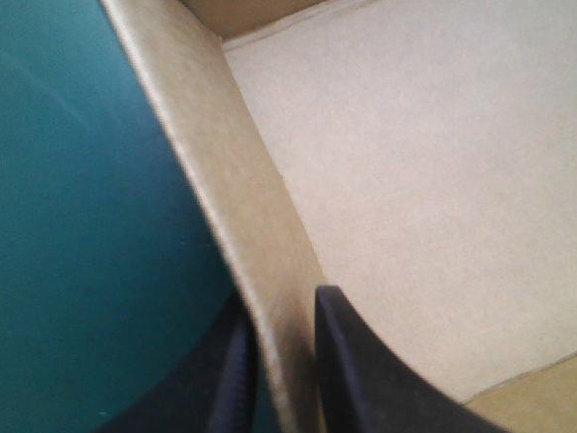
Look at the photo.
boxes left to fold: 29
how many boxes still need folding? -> 29 boxes
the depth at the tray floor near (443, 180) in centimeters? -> 19.4 cm
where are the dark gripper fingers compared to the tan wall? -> they're on either side of the tan wall, near the bottom of the photo.
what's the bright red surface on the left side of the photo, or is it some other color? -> teal
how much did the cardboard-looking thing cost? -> can't tell from the photo
